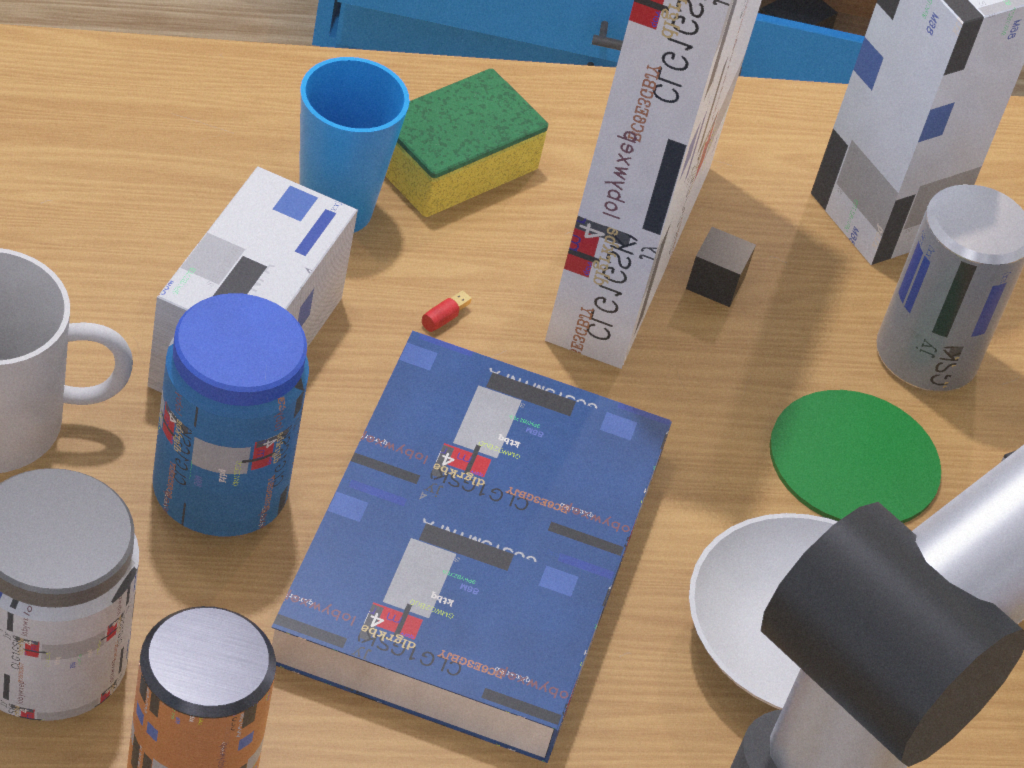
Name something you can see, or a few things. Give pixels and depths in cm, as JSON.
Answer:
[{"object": "sponge", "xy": [465, 142], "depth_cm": 173.4}, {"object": "can", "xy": [953, 288], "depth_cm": 164.6}]

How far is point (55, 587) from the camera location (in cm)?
136.8

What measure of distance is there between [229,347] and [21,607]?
7.34 inches

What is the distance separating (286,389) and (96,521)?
0.437 feet

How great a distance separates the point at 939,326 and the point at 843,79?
138.5 cm

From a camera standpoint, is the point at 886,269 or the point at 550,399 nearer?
the point at 550,399

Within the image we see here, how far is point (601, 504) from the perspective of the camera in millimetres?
1569

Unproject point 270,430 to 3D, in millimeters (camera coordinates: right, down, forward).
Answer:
(-129, 25, 1484)

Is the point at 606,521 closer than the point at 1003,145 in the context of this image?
Yes

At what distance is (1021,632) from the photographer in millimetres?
1082

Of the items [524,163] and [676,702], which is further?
[524,163]

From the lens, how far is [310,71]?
167.0 centimetres

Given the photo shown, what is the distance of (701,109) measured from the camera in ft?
5.080

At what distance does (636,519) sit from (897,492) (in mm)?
173

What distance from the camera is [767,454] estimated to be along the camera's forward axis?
1659 mm

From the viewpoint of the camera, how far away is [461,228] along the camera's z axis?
1.742m

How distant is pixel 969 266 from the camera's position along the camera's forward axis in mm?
1631

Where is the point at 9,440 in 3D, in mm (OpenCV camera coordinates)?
(-277, 31, 1534)
